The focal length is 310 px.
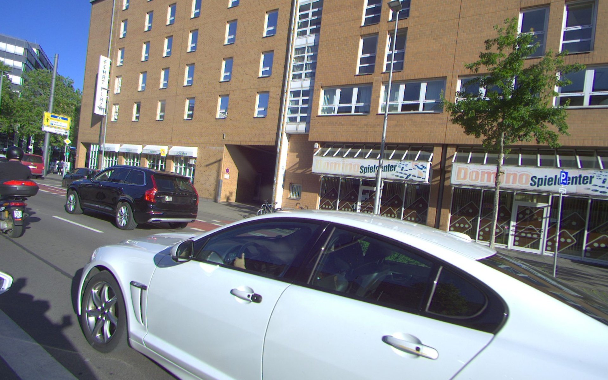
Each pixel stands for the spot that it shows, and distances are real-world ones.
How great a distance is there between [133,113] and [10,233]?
1102 inches

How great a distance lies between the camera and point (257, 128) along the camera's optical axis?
21956 mm

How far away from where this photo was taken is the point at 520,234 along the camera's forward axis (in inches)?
573

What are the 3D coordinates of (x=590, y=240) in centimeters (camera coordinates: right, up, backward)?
(1212, -173, -1327)

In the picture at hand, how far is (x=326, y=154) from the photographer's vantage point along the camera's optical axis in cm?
1900

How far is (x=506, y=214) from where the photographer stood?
587 inches

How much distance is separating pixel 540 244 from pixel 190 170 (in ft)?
78.3

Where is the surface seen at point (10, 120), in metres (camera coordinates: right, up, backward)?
(-59.99, 15.28, -63.61)

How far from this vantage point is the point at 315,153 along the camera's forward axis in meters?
19.6

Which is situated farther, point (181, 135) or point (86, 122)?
point (86, 122)

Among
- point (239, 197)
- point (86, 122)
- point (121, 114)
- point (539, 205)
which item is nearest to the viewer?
point (539, 205)

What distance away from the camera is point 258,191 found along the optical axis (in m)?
29.1

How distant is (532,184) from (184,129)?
24.1 m

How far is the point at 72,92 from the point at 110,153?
55.1m

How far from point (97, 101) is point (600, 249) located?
1586 inches

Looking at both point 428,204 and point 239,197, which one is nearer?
point 428,204

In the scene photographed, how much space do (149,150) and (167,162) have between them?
91.5 inches

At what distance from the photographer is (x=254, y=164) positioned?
26576 mm

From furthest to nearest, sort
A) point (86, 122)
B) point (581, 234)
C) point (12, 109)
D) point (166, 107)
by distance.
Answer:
1. point (12, 109)
2. point (86, 122)
3. point (166, 107)
4. point (581, 234)

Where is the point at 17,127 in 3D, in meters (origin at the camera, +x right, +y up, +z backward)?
(-58.43, 13.90, -63.37)

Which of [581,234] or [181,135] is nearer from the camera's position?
[581,234]

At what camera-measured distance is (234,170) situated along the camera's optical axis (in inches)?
975

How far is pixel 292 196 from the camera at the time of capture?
21.1m
